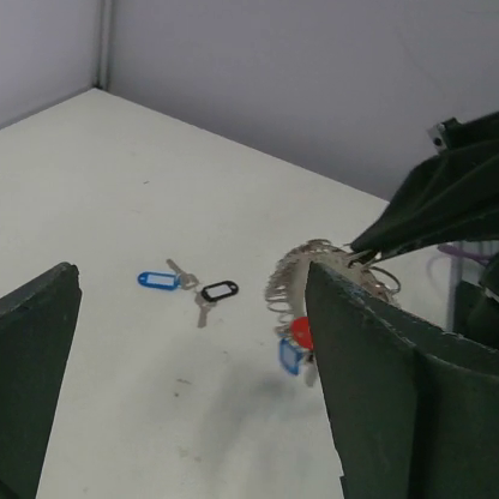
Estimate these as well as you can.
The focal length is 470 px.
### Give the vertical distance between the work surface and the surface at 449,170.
27.2 centimetres

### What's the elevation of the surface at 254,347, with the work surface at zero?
0.0 centimetres

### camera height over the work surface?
38.9 centimetres

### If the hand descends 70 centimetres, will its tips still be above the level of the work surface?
No

